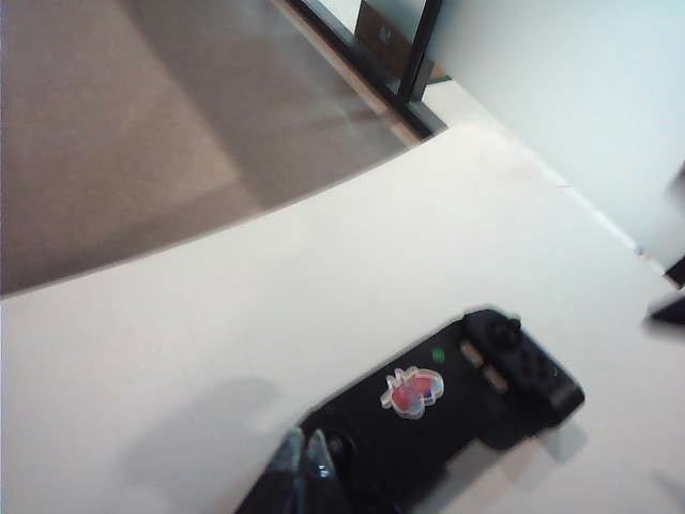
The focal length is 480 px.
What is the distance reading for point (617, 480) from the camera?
0.37 m

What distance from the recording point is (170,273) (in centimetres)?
41.0

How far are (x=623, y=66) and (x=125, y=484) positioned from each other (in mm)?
1323

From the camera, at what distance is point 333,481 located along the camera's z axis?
3.17 inches

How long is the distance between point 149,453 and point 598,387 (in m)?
0.36

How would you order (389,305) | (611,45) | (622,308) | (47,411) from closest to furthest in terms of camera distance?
(47,411), (389,305), (622,308), (611,45)

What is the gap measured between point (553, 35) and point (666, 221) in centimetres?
56.5

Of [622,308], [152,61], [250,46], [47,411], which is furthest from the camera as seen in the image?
[250,46]

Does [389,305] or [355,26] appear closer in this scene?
[389,305]

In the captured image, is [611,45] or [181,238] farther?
[181,238]

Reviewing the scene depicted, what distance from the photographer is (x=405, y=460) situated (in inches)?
12.78

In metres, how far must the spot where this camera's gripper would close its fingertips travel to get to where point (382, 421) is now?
0.26

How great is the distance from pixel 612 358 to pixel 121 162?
4.848 feet

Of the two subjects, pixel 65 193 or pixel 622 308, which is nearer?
pixel 622 308

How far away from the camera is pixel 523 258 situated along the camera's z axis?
50.4 centimetres

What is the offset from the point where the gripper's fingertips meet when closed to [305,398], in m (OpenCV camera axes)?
(-0.025, 0.068, 0.272)

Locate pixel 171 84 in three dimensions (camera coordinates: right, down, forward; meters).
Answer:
(-0.659, -0.639, 1.791)

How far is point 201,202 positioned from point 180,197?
0.07m

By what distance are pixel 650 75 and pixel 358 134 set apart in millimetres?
976

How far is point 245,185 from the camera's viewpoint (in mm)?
1555

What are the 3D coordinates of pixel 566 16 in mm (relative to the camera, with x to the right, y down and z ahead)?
(555, -623, 1259)

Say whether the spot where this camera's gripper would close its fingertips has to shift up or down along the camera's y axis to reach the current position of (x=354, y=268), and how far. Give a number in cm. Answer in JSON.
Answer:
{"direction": "up", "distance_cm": 2.9}

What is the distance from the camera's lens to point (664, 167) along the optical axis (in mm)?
1171

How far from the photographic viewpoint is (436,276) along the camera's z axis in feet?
1.53

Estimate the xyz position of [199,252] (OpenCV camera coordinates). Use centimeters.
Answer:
(-13.4, -0.5, 43.0)

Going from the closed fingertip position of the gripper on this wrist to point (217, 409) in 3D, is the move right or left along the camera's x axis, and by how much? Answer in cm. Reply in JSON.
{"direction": "left", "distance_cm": 8.7}

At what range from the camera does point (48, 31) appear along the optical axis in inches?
72.41
